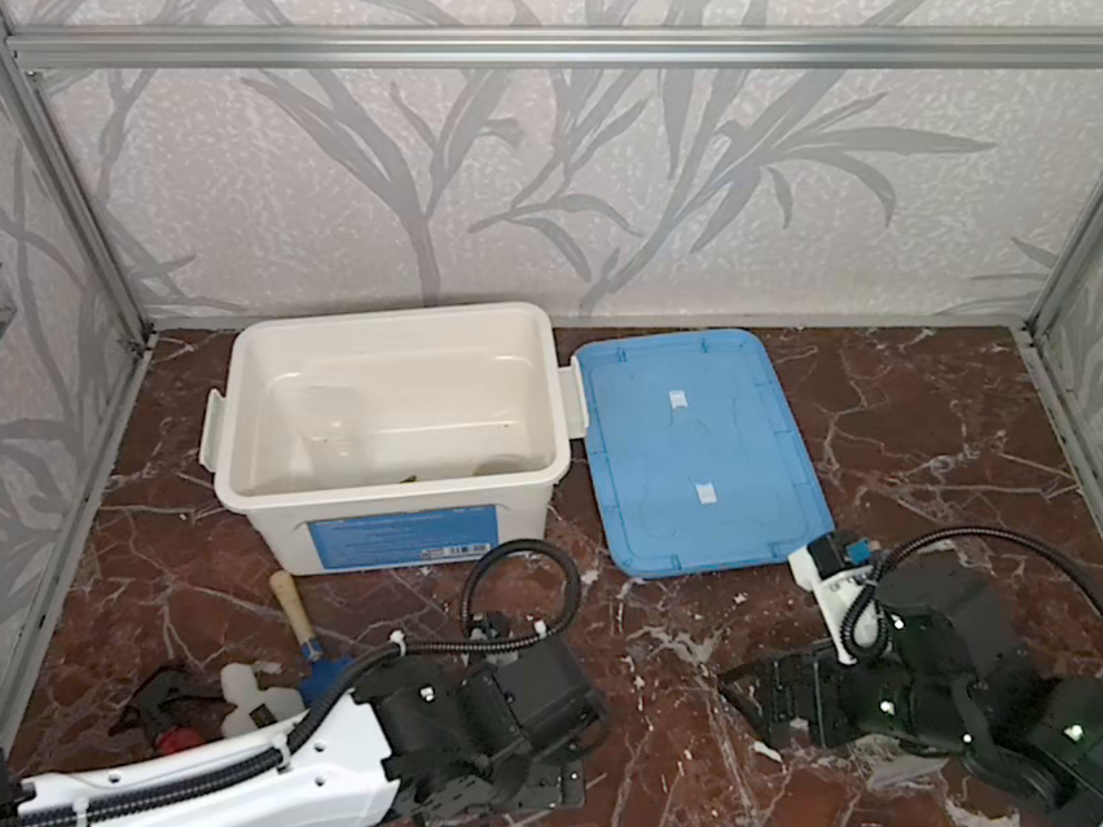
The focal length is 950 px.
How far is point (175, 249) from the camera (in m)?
1.191
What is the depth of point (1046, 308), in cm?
124.8
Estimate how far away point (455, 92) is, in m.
1.032
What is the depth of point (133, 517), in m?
1.053
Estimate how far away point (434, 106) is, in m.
1.048
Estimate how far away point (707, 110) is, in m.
1.055
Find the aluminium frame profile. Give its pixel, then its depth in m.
(42, 48), 0.957 m
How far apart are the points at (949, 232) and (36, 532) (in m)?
1.135
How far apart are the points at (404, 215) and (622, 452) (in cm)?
38.9
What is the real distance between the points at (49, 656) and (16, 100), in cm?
56.9
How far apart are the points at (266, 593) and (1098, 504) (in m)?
0.935
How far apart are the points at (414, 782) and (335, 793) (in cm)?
4.7
